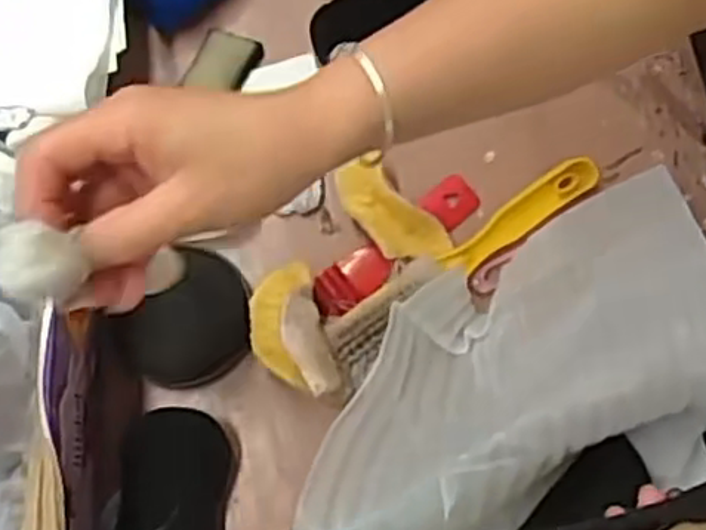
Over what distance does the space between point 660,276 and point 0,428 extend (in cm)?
40.1

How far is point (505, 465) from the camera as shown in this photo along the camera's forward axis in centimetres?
51.0

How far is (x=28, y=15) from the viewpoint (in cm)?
59.0

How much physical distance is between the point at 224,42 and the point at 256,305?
8.44 inches

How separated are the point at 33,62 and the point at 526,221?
36.1 cm

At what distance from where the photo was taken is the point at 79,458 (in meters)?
0.55

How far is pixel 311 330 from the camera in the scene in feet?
1.88

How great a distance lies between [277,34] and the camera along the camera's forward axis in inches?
27.04

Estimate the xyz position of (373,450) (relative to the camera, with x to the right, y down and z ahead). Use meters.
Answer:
(0.013, 0.105, 0.533)

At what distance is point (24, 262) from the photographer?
0.34 metres

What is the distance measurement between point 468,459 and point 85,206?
255 millimetres

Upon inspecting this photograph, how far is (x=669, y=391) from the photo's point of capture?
1.697 ft

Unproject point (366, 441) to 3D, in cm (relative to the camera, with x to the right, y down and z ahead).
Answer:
(0.9, 10.1, 53.6)

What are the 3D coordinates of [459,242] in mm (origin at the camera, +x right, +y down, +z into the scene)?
(78, -18, 647)

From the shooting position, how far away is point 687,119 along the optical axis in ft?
2.15

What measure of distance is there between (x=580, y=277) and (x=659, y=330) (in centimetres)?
5.8

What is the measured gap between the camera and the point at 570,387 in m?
0.52
